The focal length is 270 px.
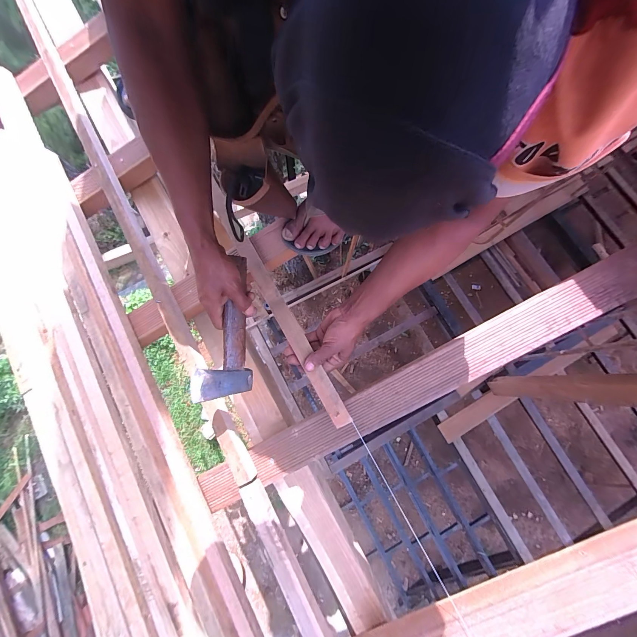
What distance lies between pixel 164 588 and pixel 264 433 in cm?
31.4

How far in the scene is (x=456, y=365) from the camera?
1.544ft

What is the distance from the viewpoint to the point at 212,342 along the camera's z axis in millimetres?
599

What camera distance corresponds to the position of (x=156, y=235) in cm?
67.2

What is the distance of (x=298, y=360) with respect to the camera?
0.49 m

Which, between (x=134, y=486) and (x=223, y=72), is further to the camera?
(x=134, y=486)

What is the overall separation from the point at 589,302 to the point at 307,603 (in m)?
0.67

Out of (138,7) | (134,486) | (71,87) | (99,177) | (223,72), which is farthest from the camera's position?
(71,87)

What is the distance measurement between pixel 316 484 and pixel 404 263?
1.502 feet

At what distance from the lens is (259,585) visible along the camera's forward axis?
0.48 m

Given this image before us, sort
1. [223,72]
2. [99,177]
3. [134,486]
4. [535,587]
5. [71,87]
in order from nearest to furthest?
[223,72], [535,587], [134,486], [99,177], [71,87]

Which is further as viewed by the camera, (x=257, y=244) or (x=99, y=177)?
(x=99, y=177)

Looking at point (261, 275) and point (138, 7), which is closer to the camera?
point (138, 7)

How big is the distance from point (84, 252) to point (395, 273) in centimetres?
66.2

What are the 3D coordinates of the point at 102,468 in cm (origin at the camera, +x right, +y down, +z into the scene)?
(-42.2, 29.4, 53.8)

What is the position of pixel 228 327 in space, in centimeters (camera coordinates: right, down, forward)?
(-14.8, 1.5, 45.3)

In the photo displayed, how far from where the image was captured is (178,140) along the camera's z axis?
0.33m

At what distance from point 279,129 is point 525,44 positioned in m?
0.36

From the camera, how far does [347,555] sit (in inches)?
20.72

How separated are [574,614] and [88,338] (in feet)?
3.22

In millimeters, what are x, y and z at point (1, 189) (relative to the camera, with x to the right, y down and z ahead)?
(-829, -337, 719)

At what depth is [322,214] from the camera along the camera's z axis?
502 millimetres

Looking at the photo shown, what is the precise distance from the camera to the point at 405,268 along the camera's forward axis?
16.36 inches
